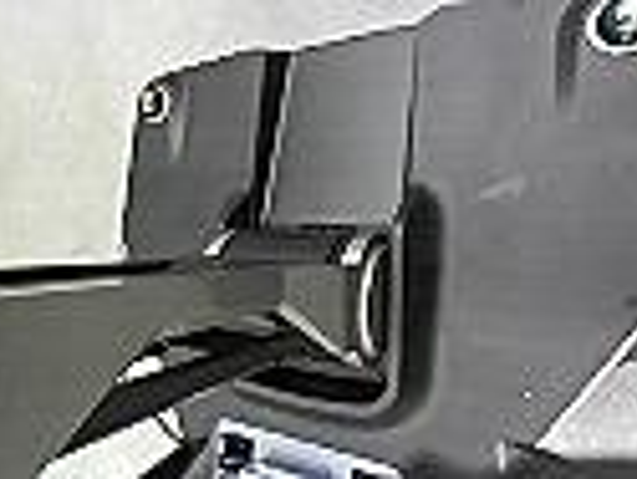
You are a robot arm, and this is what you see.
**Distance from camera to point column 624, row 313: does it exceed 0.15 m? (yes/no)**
Yes.

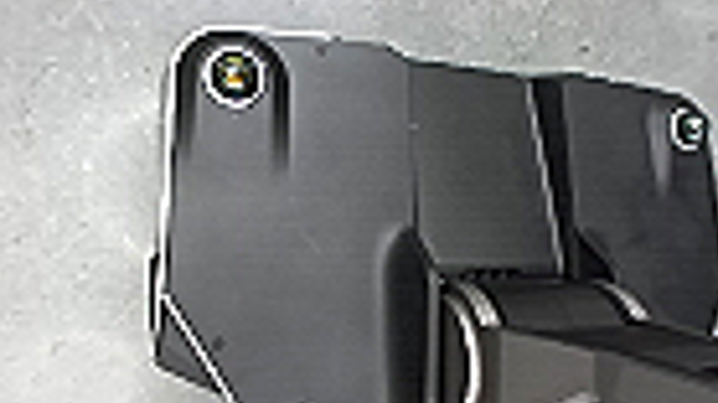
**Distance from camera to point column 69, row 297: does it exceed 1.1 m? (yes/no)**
No.

